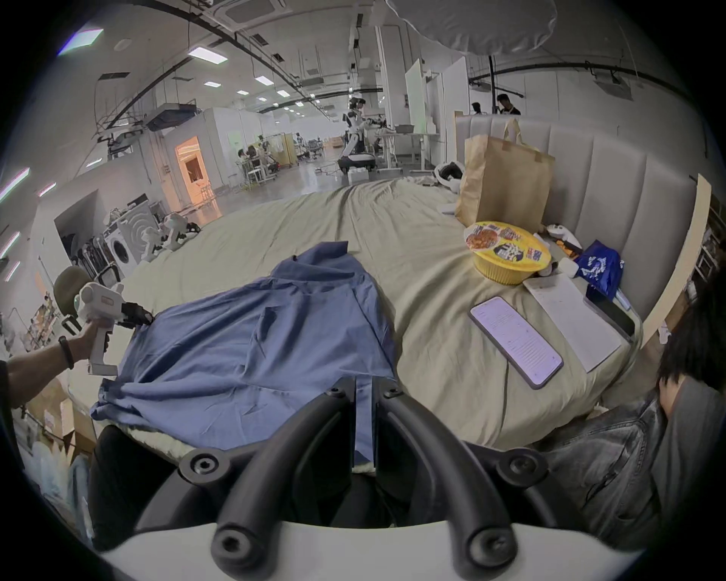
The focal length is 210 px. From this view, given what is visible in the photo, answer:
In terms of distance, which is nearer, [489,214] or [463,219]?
[489,214]

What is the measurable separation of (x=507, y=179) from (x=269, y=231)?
0.711 meters

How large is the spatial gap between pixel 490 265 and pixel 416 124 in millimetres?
4156

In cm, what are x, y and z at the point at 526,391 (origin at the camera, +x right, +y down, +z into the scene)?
(20.3, 12.5, 19.8)

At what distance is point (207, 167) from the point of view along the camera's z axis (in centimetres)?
486.1

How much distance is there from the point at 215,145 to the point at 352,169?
5.176 metres

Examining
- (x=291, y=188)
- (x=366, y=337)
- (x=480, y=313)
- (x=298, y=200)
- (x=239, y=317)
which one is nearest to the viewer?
(x=366, y=337)

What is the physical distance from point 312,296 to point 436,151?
4063 mm

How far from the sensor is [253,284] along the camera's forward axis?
39.8cm

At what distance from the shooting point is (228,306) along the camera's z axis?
0.381 m

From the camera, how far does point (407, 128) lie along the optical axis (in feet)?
9.550

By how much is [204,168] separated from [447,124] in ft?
22.706

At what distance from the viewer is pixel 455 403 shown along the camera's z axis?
0.211 m

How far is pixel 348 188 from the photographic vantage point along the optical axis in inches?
38.08

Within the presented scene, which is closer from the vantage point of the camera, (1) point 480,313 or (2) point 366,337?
(2) point 366,337

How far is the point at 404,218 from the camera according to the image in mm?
603

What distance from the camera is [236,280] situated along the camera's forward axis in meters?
0.457

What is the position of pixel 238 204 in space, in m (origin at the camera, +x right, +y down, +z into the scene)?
(-2.419, -1.672, 3.511)

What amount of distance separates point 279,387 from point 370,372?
0.367 feet

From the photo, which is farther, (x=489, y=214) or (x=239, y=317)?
(x=489, y=214)

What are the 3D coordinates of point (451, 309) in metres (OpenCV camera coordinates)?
(0.139, 0.029, 0.320)

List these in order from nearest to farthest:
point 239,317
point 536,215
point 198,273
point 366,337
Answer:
point 366,337 < point 239,317 < point 536,215 < point 198,273

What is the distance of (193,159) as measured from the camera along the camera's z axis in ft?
15.090
